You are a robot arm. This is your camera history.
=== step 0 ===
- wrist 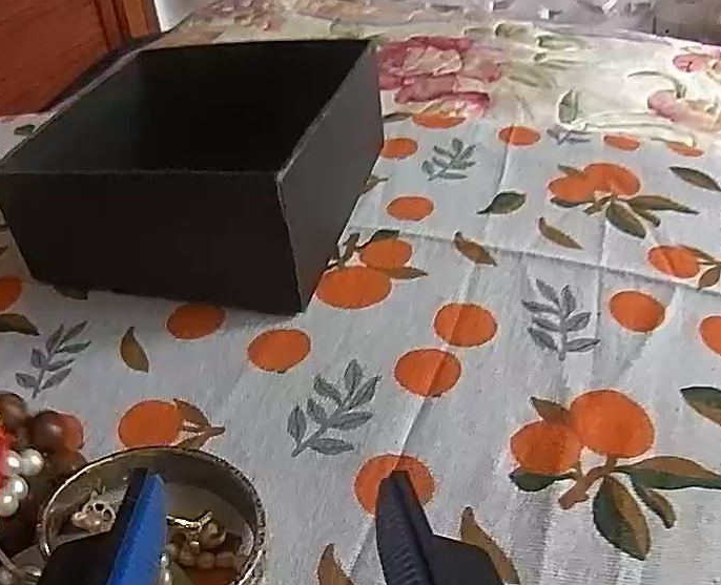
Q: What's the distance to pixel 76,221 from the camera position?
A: 22.1 cm
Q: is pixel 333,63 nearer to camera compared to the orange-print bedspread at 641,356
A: no
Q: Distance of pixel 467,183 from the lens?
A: 28.4 cm
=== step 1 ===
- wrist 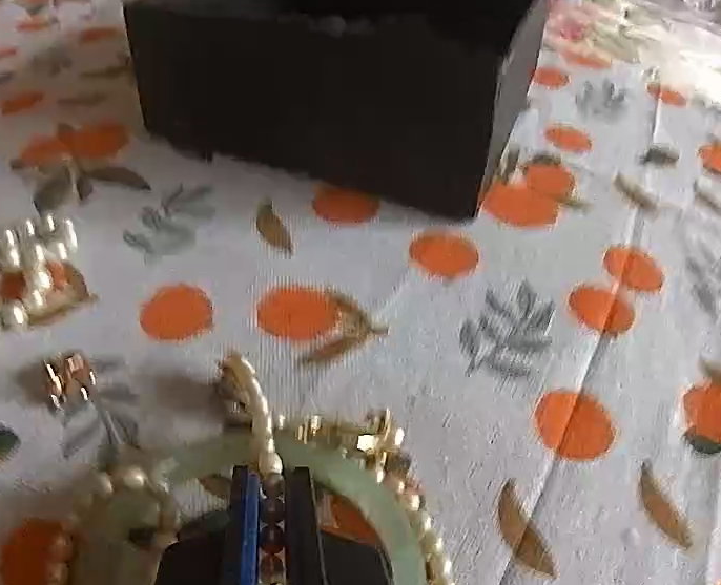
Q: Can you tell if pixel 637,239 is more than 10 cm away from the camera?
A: yes
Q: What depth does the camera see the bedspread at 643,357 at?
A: 17.2 cm
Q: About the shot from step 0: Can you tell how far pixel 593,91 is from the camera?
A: 98.9 cm
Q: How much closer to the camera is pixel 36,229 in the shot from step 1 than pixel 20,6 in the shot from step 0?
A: 81.4 cm
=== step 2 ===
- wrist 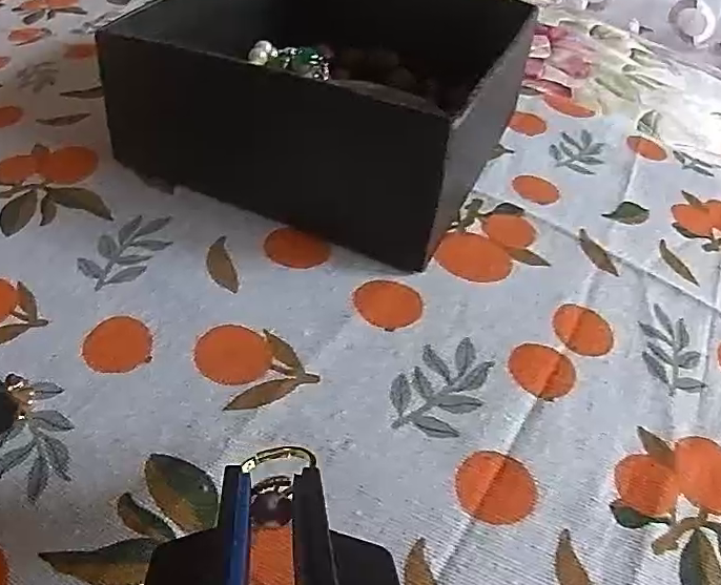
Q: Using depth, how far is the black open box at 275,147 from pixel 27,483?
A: 12.2 cm
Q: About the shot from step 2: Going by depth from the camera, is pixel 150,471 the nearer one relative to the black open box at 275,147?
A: yes
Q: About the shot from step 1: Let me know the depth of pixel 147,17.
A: 19.2 cm
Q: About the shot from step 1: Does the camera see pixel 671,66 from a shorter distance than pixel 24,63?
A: no
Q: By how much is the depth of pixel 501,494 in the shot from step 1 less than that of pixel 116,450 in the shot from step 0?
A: 4.5 cm
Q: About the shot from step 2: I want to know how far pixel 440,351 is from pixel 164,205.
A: 10.9 cm
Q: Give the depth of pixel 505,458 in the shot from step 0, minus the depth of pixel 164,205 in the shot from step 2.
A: -4.4 cm
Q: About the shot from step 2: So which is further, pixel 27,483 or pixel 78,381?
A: pixel 78,381
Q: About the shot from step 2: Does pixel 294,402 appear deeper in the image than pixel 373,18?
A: no
